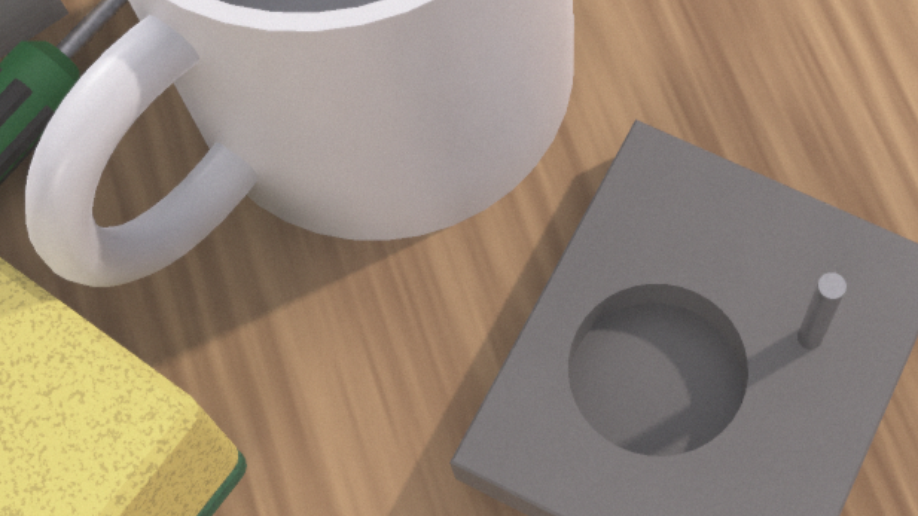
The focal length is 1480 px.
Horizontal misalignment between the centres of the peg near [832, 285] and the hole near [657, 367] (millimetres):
27
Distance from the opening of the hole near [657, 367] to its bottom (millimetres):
10
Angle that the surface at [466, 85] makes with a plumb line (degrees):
0
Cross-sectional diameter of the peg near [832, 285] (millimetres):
4
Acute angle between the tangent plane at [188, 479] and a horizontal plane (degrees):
90
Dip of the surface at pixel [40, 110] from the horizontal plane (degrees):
52
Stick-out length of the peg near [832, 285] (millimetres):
26
